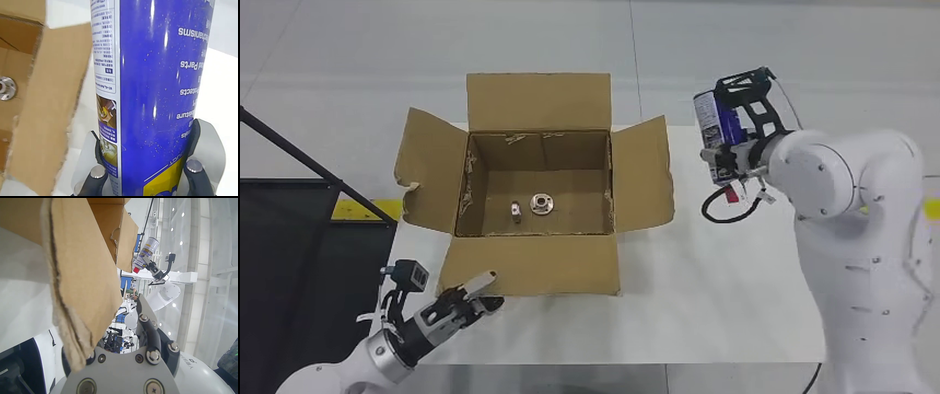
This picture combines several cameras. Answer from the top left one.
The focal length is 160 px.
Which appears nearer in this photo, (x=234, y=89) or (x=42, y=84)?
(x=42, y=84)

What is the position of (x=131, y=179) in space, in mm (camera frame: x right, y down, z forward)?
(6, 47, 88)

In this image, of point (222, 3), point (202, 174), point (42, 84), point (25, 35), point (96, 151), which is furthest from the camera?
point (222, 3)

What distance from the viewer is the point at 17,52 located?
45.9cm

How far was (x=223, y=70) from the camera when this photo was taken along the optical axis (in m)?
0.39

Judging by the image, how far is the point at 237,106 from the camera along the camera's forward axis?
14.61 inches

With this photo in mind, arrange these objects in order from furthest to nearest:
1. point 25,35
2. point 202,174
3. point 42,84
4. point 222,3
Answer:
point 222,3, point 25,35, point 42,84, point 202,174

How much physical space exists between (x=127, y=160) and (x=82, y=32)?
189 millimetres

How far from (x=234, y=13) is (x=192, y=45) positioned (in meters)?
1.33

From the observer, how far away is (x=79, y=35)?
23.0cm

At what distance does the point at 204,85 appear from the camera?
39.1cm

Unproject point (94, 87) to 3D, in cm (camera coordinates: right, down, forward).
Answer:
(-6.0, -2.2, 42.7)

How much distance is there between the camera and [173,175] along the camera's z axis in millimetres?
89

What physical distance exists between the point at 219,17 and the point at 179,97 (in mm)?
1266

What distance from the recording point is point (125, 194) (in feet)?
0.31

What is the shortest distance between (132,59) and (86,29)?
0.577ft

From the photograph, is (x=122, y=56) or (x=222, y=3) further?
(x=222, y=3)

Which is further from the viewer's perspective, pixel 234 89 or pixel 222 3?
pixel 222 3

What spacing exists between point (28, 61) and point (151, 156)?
1.489 feet

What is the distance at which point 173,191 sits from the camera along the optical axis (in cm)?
9.4

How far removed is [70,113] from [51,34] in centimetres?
12.8

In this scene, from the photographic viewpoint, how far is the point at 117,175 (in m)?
0.09

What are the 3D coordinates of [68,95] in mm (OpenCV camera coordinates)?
(-62, 0, 218)
